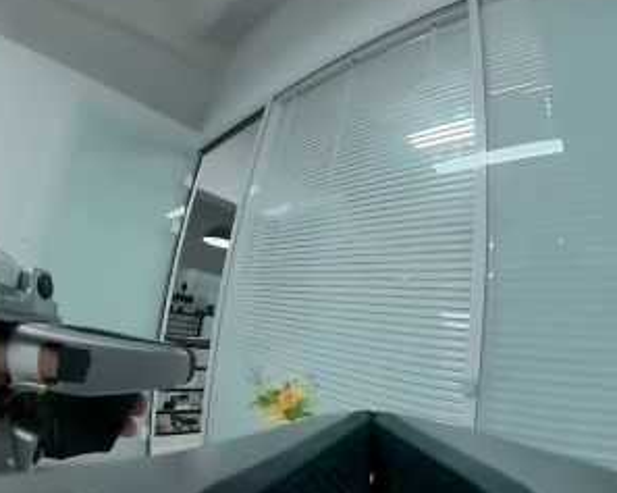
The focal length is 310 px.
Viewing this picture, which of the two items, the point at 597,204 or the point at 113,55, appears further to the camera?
the point at 113,55

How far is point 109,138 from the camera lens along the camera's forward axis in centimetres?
207.1

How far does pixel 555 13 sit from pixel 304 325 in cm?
122.1

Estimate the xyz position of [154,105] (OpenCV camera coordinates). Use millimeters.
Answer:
(-1230, -1096, 2323)

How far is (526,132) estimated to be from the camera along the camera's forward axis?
60.3cm

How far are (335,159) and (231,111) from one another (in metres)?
1.27

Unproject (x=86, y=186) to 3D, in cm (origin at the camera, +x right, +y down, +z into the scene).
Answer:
(-149.5, -40.4, 194.7)

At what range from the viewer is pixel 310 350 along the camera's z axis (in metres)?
0.94

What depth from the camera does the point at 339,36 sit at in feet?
4.52

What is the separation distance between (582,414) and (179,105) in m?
2.96

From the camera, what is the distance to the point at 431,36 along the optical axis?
3.179ft

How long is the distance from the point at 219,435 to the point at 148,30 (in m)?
2.95

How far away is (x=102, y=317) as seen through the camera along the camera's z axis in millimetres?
1910

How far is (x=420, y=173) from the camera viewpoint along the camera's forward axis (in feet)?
2.69

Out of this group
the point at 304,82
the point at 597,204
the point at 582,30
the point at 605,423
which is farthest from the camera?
the point at 304,82

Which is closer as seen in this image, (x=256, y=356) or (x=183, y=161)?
(x=256, y=356)

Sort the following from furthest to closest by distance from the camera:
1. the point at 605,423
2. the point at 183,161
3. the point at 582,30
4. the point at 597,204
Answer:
the point at 183,161, the point at 582,30, the point at 597,204, the point at 605,423

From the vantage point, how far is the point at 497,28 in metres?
0.74

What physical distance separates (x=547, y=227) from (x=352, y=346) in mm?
570

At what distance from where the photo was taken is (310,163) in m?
1.25

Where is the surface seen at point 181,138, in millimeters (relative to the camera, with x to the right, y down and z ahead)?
(-1010, -842, 2407)

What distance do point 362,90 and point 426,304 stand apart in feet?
2.92

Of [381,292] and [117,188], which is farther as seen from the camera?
[117,188]
